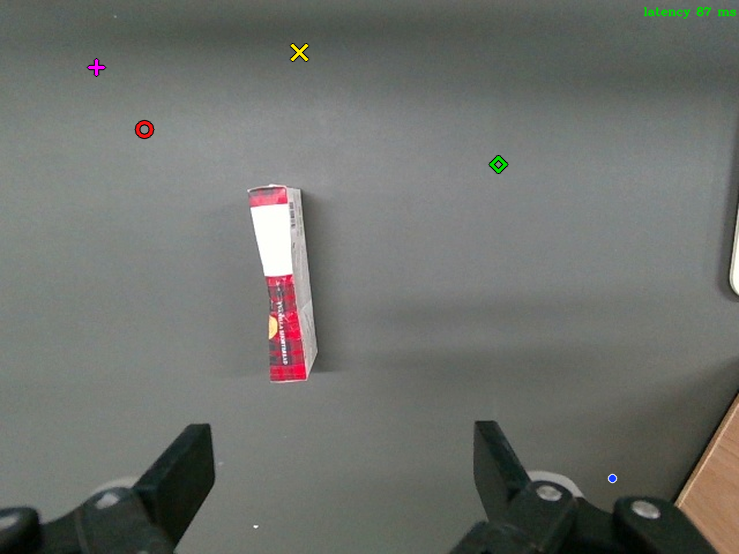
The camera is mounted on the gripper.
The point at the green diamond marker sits 50.5 cm from the camera.
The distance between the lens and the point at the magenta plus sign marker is 48.3 cm.
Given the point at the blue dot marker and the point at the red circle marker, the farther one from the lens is the point at the blue dot marker.
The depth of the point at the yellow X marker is 48.1 cm.
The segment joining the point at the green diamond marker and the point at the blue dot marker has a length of 44.3 cm.
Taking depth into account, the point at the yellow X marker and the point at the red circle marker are 19.2 cm apart.
